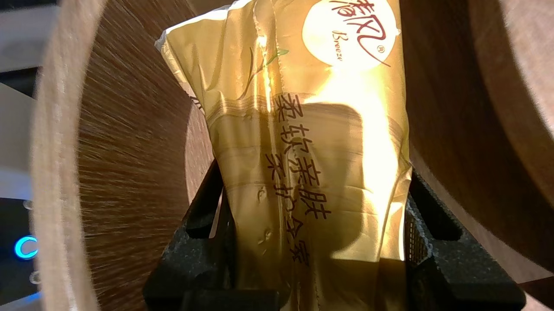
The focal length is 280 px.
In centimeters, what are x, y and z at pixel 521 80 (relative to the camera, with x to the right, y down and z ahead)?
(9.9, -3.1, 11.1)

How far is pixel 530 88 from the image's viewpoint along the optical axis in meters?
0.108

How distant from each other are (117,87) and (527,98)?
0.631 ft

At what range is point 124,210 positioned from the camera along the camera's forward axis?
0.142 m

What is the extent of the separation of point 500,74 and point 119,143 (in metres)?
0.188

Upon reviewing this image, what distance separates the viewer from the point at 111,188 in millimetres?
137

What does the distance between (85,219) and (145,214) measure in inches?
1.50

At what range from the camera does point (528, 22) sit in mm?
113

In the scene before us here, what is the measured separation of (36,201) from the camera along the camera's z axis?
11.3 centimetres

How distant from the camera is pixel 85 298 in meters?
0.111

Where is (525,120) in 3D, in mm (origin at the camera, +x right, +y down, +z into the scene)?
(100, -14, 110)

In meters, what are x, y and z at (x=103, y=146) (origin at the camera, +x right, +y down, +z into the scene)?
(-0.089, -0.005, 0.138)

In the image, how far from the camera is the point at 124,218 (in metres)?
0.140

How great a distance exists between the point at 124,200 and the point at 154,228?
25 mm

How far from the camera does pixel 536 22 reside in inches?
4.44

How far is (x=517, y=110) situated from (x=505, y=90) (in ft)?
0.033

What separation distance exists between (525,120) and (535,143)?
1.0 cm

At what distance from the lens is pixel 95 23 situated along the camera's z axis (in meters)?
0.131
